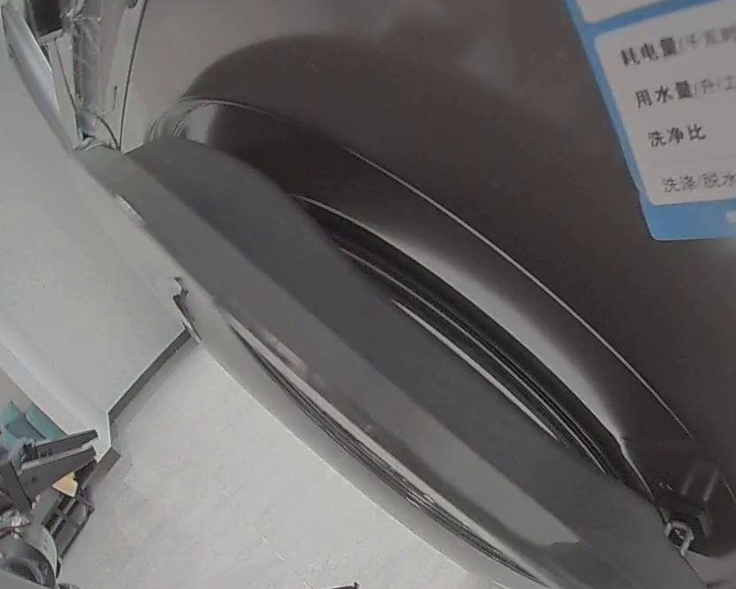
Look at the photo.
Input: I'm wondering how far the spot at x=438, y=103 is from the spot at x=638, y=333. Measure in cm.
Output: The distance is about 6.2 cm.
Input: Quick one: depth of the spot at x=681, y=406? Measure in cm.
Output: The camera is 8.8 cm from the spot at x=681, y=406.
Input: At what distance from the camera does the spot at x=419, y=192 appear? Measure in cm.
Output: Depth: 11.0 cm.
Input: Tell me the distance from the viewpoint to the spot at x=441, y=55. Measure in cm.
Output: About 7.9 cm from the camera.
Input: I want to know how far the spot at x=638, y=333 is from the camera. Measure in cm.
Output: It's roughly 8.5 cm from the lens.
